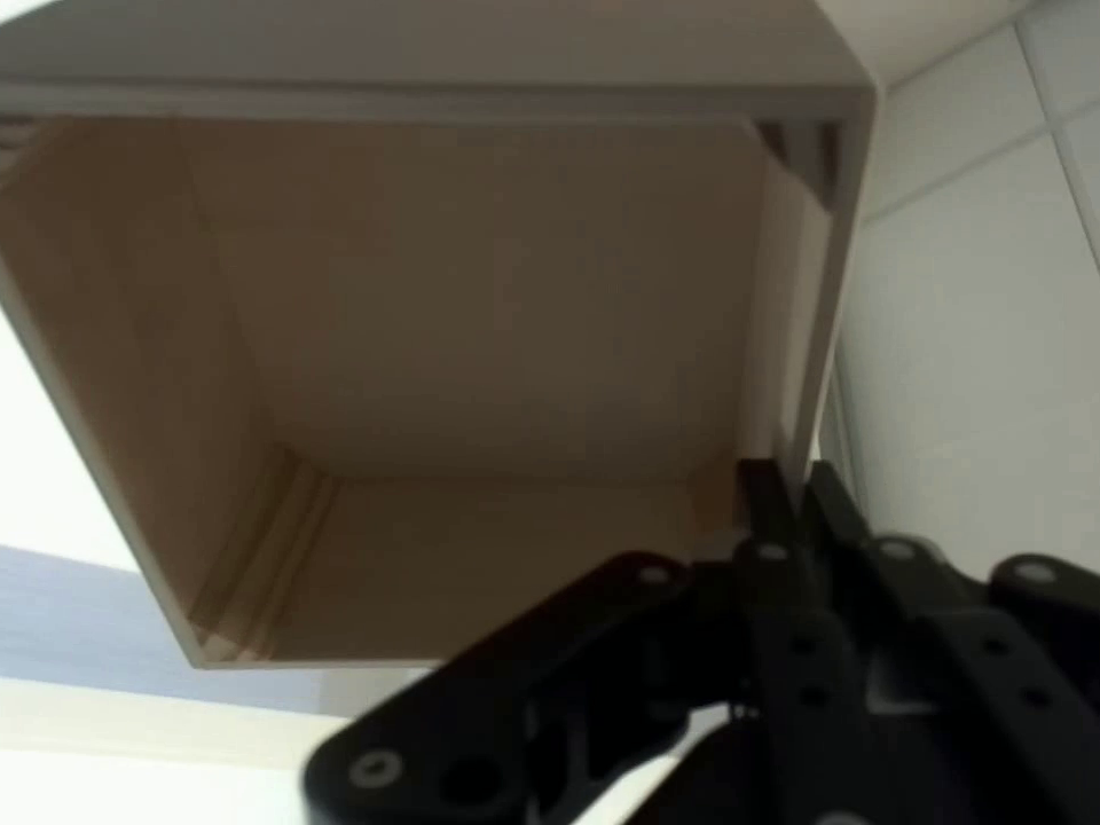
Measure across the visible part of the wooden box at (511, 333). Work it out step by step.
Real size ~ 13.1 cm
Opposite edges: (17, 333), (833, 333)
Size in the image = 833 - 17 = 816 px
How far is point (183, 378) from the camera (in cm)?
18.1
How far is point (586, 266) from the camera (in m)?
0.203
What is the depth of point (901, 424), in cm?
162.7
